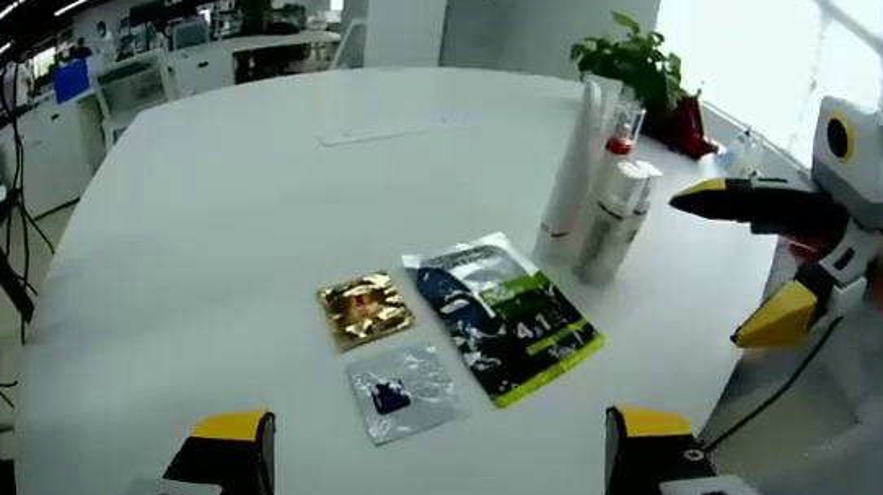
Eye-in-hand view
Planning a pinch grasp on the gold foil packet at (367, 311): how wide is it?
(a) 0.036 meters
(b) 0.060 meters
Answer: (b) 0.060 meters
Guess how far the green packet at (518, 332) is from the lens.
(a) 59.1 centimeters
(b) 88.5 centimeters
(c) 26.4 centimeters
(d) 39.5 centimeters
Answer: (c) 26.4 centimeters
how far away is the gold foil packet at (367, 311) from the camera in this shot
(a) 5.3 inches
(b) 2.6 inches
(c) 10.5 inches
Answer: (c) 10.5 inches
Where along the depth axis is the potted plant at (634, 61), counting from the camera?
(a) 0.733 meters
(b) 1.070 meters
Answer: (a) 0.733 meters
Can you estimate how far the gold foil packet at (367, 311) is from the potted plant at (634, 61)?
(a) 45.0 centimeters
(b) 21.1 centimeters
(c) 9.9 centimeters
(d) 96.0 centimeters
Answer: (d) 96.0 centimeters
